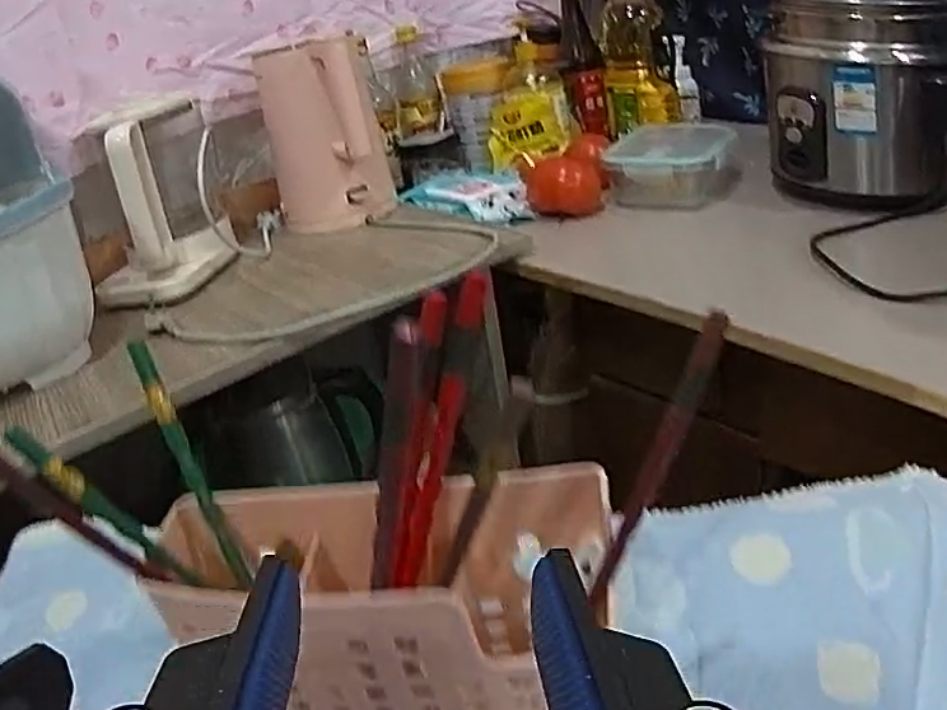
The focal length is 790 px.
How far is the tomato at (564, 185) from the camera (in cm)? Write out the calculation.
Physical span ~ 9.4 cm
Edge pixels: (525, 185), (602, 185)
Span in pixels = 602 - 525 = 77 px
Depth = focal length * physical span / span in pixels = 790 * 9.4 / 77 = 96.4 cm
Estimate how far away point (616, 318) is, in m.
0.923
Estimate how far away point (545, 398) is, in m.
1.046
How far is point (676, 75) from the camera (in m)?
1.094
